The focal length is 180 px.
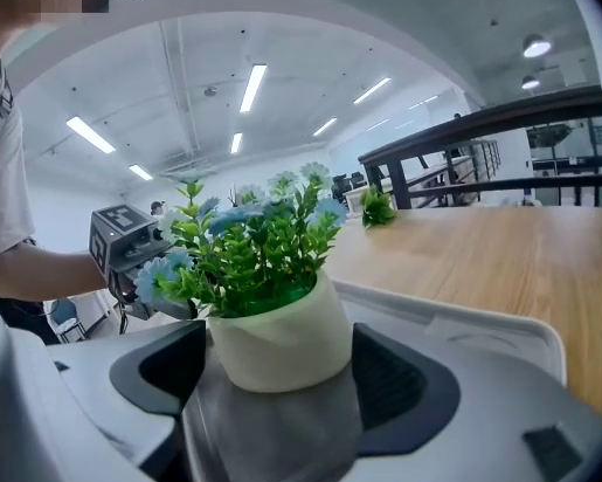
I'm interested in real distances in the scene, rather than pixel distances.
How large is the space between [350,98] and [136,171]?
20.463ft

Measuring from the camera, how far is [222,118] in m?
3.698

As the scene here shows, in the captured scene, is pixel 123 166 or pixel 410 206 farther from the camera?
pixel 123 166

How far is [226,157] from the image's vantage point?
5252mm

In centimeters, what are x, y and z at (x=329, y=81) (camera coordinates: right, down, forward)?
(81.3, -396.4, 349.7)

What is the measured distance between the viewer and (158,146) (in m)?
3.274

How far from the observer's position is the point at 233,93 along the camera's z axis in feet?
9.458

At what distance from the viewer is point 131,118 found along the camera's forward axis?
1.947 m

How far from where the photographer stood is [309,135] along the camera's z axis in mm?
5637

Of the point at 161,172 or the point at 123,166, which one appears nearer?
the point at 123,166

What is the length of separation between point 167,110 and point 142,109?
52.1cm

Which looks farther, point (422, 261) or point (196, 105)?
point (196, 105)

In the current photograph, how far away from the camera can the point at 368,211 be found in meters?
0.548

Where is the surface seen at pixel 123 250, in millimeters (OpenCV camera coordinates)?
(-212, 14, 151)

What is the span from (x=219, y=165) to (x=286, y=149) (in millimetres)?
2466

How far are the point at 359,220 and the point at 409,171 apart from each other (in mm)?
4799

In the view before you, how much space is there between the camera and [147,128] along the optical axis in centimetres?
246.2

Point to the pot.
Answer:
(278, 341)

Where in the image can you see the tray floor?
[491,329]
